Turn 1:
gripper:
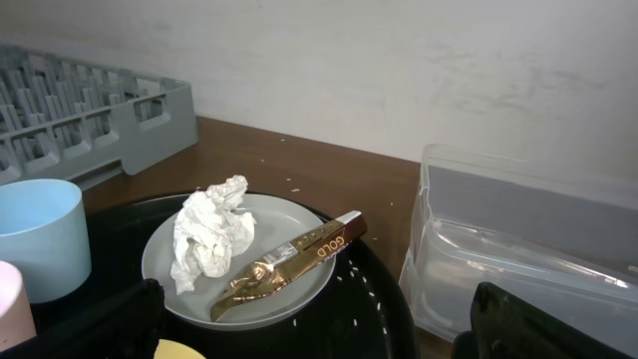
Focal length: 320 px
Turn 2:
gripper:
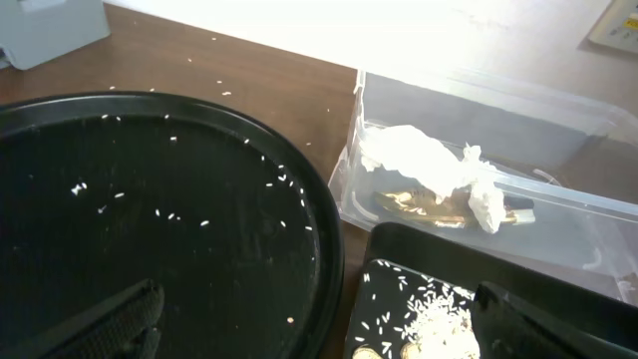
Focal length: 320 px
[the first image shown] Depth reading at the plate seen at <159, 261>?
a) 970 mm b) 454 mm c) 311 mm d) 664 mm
c
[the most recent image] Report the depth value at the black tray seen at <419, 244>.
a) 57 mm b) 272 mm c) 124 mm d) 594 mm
b
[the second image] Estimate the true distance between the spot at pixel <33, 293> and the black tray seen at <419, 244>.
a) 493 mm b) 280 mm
b
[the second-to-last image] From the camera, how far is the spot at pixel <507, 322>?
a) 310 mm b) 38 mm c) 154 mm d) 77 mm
d
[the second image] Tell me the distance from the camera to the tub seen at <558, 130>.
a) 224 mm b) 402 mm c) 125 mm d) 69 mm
b
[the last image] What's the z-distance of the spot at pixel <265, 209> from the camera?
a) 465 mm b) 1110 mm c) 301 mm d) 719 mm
c
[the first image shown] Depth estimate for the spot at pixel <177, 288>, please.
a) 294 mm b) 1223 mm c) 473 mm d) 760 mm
a
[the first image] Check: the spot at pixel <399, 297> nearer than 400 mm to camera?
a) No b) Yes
b
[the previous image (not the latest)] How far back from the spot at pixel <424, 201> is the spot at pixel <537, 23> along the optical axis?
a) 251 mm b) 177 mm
b
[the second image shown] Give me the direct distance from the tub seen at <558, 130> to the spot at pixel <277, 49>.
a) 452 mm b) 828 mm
a
